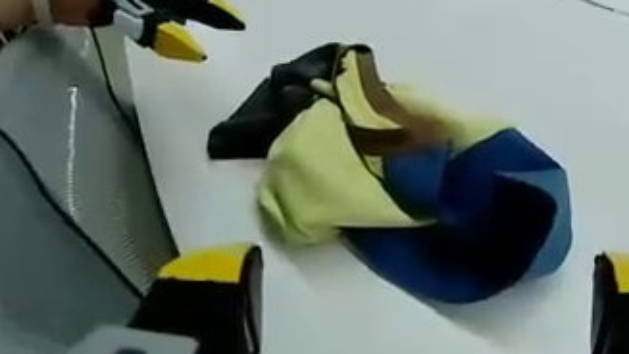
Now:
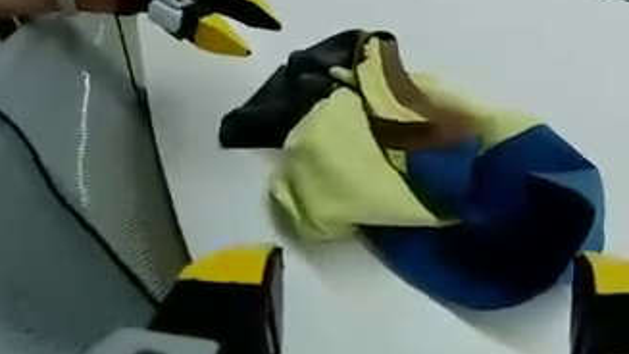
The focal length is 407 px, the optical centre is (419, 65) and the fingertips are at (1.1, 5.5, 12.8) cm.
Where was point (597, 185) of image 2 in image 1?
[562, 183]
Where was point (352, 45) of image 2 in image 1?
[332, 58]
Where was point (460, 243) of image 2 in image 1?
[435, 242]
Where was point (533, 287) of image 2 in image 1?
[501, 282]
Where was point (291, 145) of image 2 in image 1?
[274, 154]
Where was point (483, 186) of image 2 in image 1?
[455, 188]
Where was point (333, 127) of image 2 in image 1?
[314, 136]
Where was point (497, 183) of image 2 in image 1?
[468, 184]
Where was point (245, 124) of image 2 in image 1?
[232, 135]
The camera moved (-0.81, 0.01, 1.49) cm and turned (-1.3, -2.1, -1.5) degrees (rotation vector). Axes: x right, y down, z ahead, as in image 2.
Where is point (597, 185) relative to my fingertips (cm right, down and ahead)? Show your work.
Match in image 1: (562, 183)
Lens distortion: too large to triangulate
Depth ≈ 20.6 cm
Right of the camera ≈ 10.0 cm
Down from the camera ≈ 6.7 cm
From the fingertips = (right, down, depth) - fingertips = (10.0, 6.7, 20.6) - (1.1, 5.5, 12.8) = (8.9, 1.2, 7.8) cm
Is that point where the fingertips would close? no
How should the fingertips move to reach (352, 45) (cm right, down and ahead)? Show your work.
Match in image 1: (332, 58)
Lens distortion: small
Corrected for the turn = (332, 58) rotated by (1.3, 2.1, 1.5) degrees = (348, 47)
Shift in x = 348 - 352 = -4 px, too small to triangulate
Depth ≈ 34.5 cm
Right of the camera = (x - centre x) × depth / focal length = (352 - 419) × 34.5 / 407 = -5.7 cm
Down from the camera = (y - centre y) × depth / focal length = (45 - 65) × 34.5 / 407 = -1.7 cm
From the fingertips = (right, down, depth) - fingertips = (-5.7, -1.7, 34.5) - (1.1, 5.5, 12.8) = (-6.8, -7.2, 21.7) cm
Is that point where the fingertips would close? no
